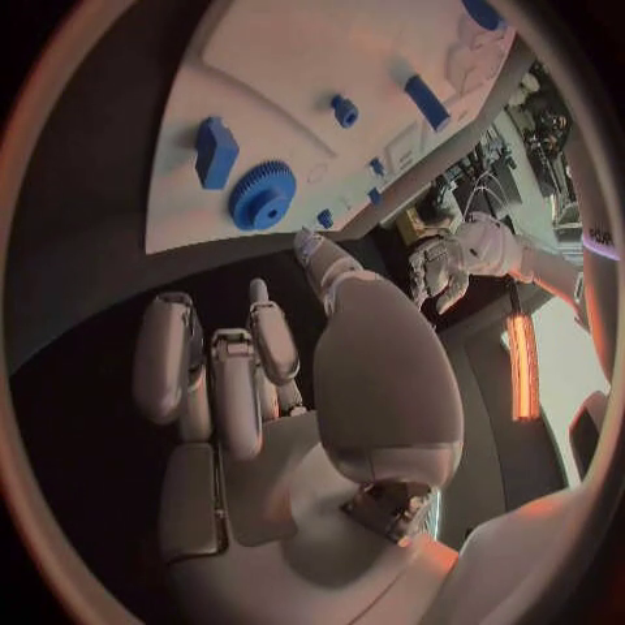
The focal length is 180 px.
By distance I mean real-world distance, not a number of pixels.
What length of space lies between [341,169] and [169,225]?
18.6cm

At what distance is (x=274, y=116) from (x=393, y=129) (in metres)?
0.156

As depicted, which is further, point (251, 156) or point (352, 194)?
point (352, 194)

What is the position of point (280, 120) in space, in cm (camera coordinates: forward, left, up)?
(8.7, 1.7, 9.9)

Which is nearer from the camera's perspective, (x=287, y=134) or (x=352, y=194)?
(x=287, y=134)

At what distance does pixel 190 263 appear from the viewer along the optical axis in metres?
0.165

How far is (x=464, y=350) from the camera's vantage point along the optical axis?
5.912 feet

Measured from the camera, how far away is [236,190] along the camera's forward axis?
4.65 inches

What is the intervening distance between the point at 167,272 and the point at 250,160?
12.4 centimetres

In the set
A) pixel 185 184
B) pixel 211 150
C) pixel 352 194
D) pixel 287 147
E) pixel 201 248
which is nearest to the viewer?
pixel 211 150

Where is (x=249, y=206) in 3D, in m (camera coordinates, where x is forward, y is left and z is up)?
(0.129, 0.047, 0.068)

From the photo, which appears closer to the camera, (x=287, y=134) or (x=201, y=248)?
(x=287, y=134)

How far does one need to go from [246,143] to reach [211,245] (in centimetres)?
10.4

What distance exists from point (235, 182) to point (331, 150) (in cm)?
9.5

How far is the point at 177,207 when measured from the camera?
0.094 meters

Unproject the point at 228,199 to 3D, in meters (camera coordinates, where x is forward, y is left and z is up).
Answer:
(0.125, 0.064, 0.073)

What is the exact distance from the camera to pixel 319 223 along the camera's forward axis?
0.963 ft

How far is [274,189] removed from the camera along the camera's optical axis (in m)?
0.127

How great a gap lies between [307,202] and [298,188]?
41 millimetres

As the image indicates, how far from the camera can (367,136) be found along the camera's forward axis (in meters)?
0.142

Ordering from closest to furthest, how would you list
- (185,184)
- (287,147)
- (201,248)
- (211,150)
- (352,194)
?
1. (211,150)
2. (185,184)
3. (287,147)
4. (201,248)
5. (352,194)

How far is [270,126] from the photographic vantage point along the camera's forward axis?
8.8cm

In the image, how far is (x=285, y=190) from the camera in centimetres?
13.9
